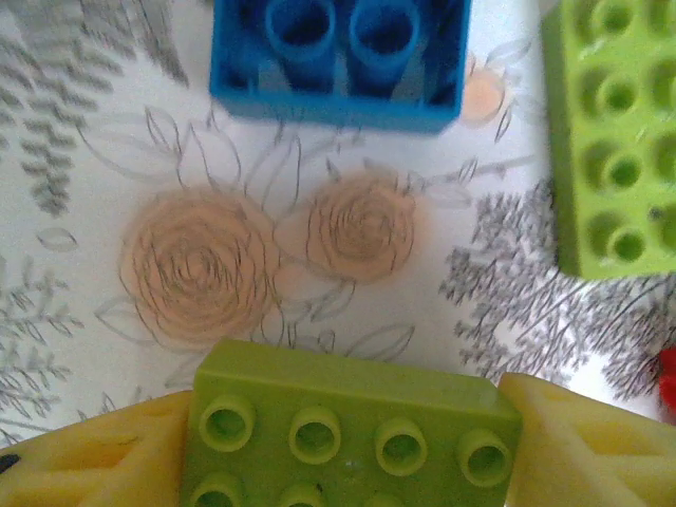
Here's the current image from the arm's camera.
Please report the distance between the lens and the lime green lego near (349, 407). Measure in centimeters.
About 7.6 cm.
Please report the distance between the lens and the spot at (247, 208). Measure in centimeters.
About 10.1 cm.
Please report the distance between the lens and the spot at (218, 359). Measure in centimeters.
About 8.2 cm.
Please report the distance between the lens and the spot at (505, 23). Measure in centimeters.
About 9.8 cm.
